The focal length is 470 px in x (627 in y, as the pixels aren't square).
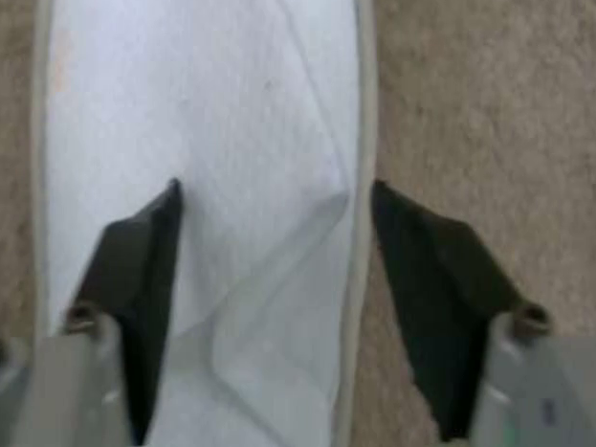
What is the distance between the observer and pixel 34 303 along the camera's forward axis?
0.432 ft

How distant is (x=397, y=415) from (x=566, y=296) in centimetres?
5.8

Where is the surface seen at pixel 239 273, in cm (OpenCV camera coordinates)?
(-1.7, 1.1, 13.3)

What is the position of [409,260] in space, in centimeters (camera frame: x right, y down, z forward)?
(2.5, 0.6, 10.8)

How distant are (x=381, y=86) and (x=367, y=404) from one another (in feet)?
0.244

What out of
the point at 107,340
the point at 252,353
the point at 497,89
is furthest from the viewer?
the point at 497,89

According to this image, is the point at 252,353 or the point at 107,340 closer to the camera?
the point at 107,340

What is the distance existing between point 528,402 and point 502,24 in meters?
0.111

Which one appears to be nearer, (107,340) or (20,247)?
(107,340)

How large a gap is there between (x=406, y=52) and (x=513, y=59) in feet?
0.113

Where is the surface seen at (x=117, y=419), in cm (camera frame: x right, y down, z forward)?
(-3.2, 2.6, 7.8)

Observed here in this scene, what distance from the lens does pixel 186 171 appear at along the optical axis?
0.136 m

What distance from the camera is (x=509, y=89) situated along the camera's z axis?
0.509ft

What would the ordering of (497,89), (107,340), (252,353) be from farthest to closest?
(497,89) → (252,353) → (107,340)

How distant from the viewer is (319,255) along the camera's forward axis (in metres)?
0.143

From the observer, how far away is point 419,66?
15.4 cm

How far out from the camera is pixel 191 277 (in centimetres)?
13.3

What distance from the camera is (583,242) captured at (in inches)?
5.91

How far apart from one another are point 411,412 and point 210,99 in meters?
0.092

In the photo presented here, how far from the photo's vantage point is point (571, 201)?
5.97 inches

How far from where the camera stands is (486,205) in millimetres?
149

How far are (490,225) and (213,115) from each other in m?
0.088
